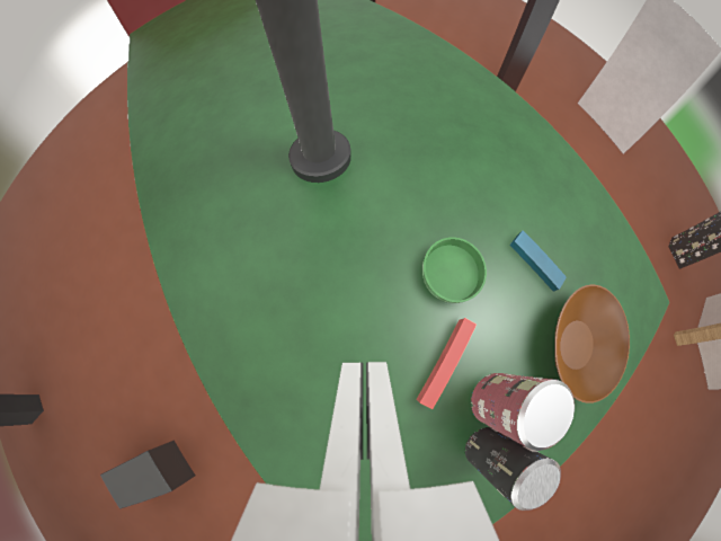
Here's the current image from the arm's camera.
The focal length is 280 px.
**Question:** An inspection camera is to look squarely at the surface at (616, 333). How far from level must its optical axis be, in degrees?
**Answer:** 43°

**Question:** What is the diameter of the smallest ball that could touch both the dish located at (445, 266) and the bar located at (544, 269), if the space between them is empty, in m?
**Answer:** 0.059 m

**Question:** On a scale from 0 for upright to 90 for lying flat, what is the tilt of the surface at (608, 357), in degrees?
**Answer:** 47°

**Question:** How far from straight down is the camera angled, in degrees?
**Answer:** 15°

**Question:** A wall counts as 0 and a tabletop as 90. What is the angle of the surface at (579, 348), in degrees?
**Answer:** 90°

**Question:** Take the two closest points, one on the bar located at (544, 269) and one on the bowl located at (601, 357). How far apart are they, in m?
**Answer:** 0.025 m

